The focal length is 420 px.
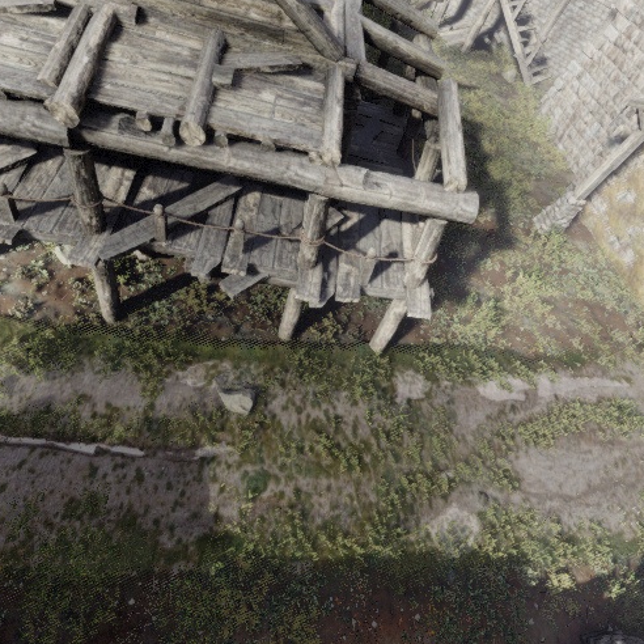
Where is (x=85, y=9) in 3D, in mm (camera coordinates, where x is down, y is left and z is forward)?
(-5272, 3982, 6619)

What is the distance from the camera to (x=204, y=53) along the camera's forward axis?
22.6 feet

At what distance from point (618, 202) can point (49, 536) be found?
1853 cm

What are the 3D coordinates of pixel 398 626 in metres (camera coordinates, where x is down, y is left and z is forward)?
(5.73, -1.45, 8.45)

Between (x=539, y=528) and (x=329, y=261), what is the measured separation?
7.53 metres

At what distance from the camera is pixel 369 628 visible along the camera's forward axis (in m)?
8.33

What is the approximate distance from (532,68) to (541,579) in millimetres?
23354

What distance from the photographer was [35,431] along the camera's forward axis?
336 inches

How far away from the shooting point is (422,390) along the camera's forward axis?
10.9 m

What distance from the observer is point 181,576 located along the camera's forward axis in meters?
8.08

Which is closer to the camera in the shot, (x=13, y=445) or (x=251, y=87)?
(x=251, y=87)

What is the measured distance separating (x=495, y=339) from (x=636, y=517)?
519cm

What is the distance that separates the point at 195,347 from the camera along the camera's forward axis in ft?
33.6

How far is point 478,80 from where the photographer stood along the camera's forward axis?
21.2 m

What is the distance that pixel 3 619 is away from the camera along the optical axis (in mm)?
7196

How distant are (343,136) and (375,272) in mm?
3010

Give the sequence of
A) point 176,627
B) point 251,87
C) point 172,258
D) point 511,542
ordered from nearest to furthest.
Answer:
point 251,87 < point 176,627 < point 511,542 < point 172,258

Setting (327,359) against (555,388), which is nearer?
(327,359)

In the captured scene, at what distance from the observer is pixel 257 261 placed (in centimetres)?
864

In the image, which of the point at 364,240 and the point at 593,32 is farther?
the point at 593,32

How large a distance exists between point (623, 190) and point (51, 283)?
710 inches

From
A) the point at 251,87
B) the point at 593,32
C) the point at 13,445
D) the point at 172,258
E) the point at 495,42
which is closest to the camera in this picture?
the point at 251,87

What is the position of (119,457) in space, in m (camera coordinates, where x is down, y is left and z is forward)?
(2.71, 4.10, 8.68)
